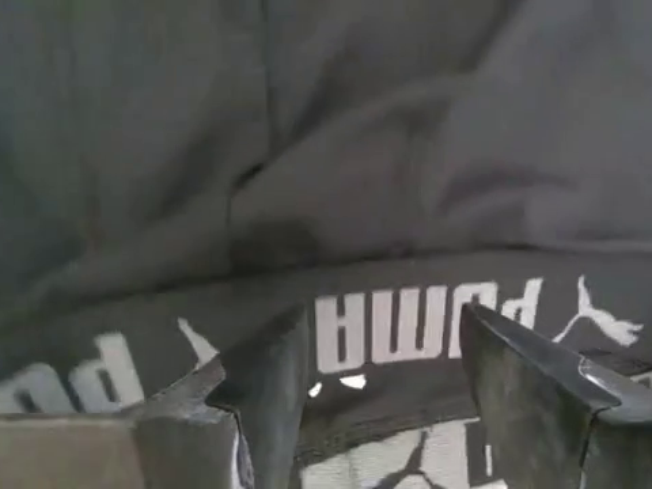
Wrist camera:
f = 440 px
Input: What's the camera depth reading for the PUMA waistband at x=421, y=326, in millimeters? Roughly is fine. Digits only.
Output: 143
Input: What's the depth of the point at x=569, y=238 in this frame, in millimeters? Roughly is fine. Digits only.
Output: 149
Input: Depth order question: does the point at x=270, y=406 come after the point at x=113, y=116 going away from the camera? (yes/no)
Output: no
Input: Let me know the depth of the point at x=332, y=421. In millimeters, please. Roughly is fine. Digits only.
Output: 143
